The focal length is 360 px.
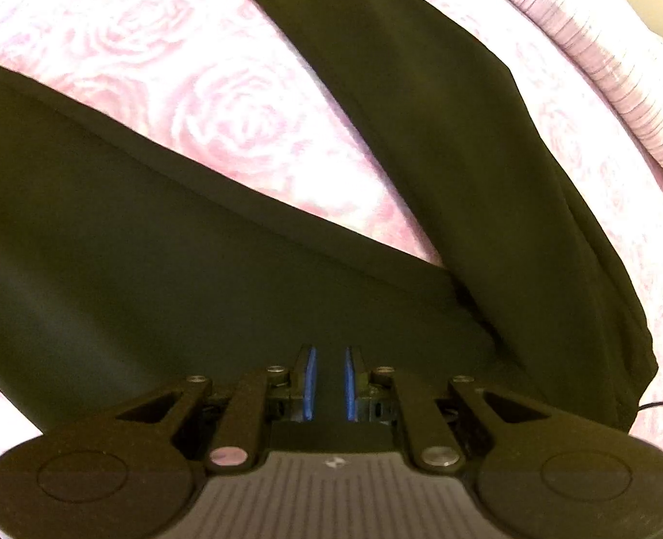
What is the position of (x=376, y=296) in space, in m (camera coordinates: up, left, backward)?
(-0.018, -0.030, -0.241)

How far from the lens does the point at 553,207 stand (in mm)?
297

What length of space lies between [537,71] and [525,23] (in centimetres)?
11.1

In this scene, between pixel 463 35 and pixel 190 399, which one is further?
pixel 463 35

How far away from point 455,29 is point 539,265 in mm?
273

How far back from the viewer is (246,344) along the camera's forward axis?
209 millimetres

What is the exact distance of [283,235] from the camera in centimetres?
23.0

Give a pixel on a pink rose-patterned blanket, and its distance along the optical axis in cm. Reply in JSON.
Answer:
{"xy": [206, 102], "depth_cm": 23.9}

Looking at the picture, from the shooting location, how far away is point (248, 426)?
73 millimetres

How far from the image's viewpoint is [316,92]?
27.2 cm

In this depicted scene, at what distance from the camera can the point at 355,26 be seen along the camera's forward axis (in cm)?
29.3

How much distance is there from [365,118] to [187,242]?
170mm

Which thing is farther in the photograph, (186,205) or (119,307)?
(186,205)

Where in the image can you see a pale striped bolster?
(632, 78)

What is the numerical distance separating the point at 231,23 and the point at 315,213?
19.5cm

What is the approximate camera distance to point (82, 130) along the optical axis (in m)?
0.197

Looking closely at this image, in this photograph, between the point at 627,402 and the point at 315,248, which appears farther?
the point at 627,402

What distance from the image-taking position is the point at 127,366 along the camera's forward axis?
0.602ft

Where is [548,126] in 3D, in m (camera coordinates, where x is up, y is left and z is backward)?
(0.179, -0.271, -0.374)
